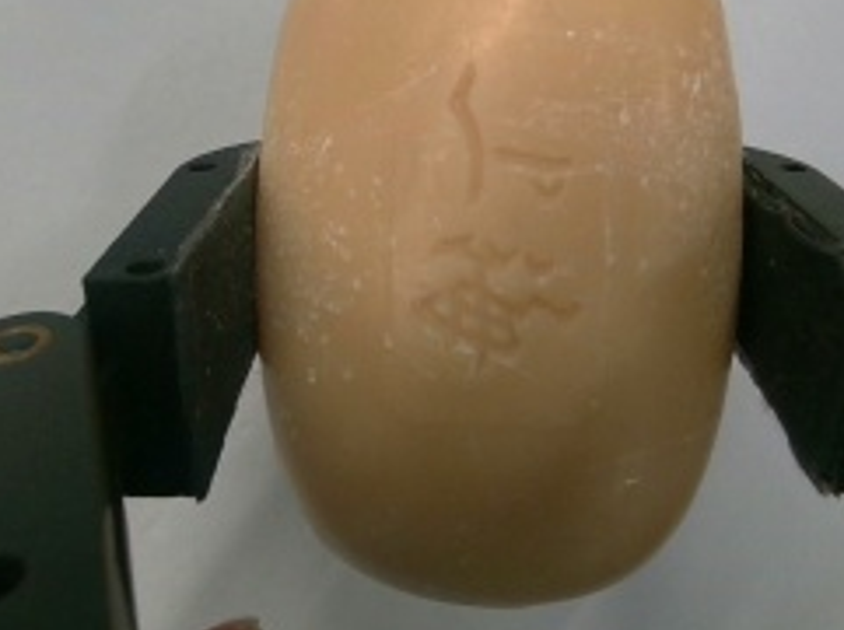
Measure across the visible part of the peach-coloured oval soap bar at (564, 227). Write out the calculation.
Actual span: about 5.3 cm
Opposite edges: (260, 227), (737, 227)
Span in pixels = 737 - 260 = 477 px
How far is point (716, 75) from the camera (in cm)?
8.2
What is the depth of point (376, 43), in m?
0.078
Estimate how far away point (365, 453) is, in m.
0.078
